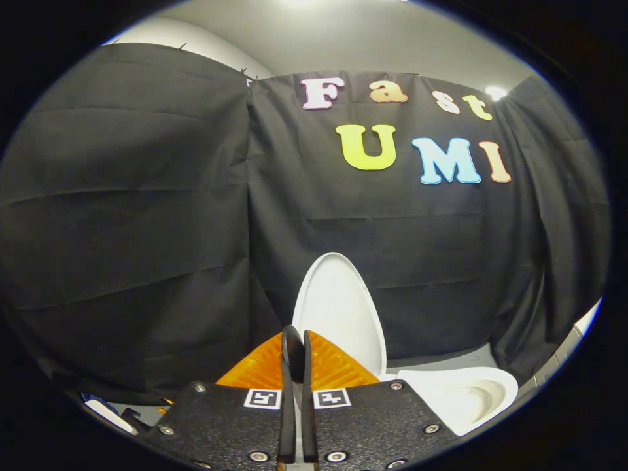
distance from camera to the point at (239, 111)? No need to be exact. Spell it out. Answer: Ninety-nine centimetres.
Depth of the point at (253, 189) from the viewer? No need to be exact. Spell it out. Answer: One hundred five centimetres.
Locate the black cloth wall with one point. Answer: (139, 216)
